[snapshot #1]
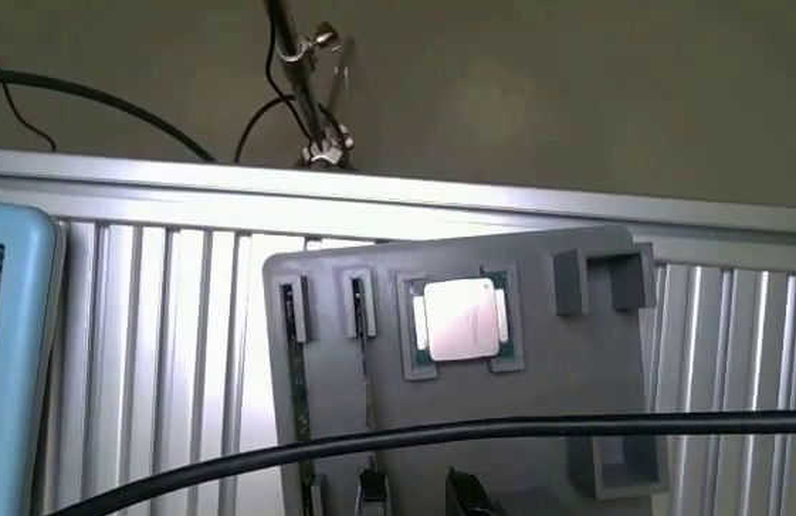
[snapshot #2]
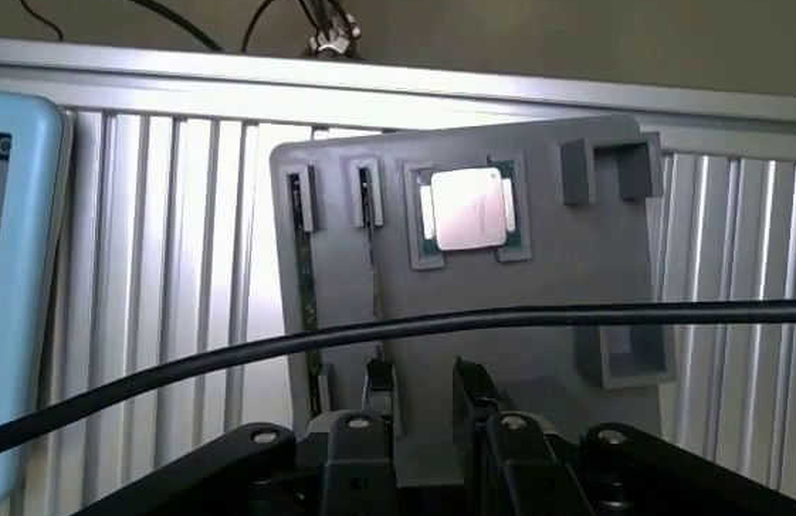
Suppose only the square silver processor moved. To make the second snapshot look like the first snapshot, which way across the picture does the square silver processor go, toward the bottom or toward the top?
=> toward the bottom
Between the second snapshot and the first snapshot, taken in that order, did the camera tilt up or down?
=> up
